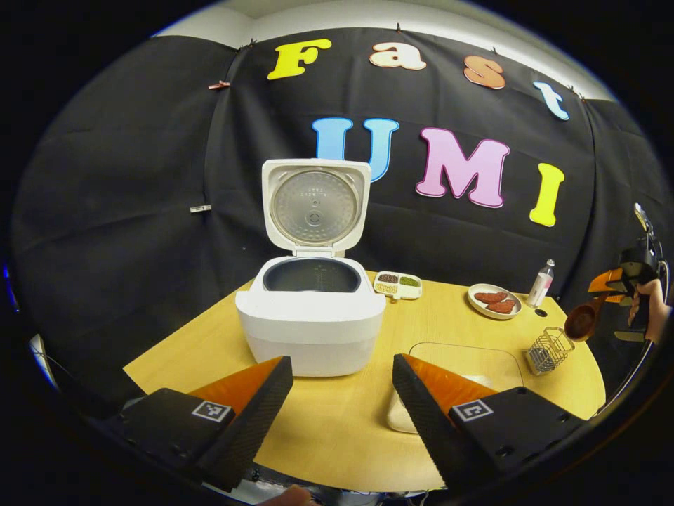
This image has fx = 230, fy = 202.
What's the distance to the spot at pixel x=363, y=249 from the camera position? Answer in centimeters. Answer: Around 87.0 centimeters
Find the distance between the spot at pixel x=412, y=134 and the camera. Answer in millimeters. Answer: Around 674 millimeters
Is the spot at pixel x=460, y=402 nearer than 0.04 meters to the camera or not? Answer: No
